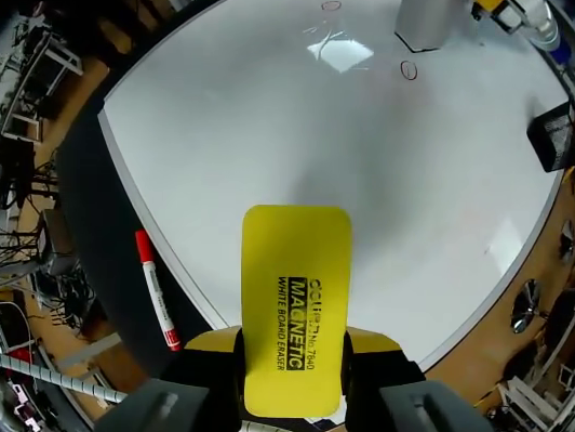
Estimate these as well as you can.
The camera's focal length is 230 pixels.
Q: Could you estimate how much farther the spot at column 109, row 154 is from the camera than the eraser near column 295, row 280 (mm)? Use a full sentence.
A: The depth gap between the eraser near column 295, row 280 and the farther spot at column 109, row 154 is 156 mm.
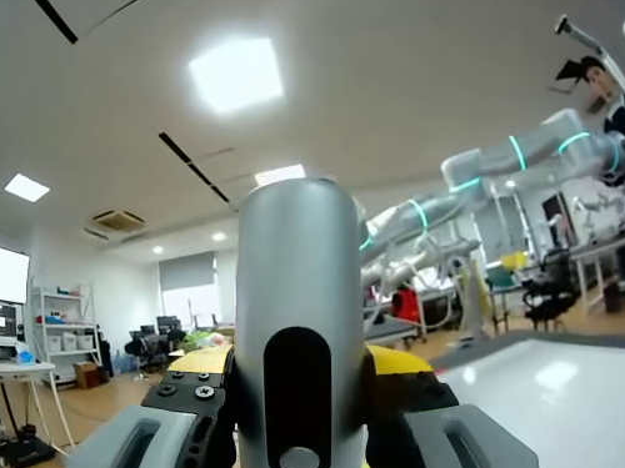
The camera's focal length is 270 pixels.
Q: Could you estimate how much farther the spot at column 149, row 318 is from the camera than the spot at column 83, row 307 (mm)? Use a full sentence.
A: The depth gap between the spot at column 83, row 307 and the farther spot at column 149, row 318 is 1408 mm.
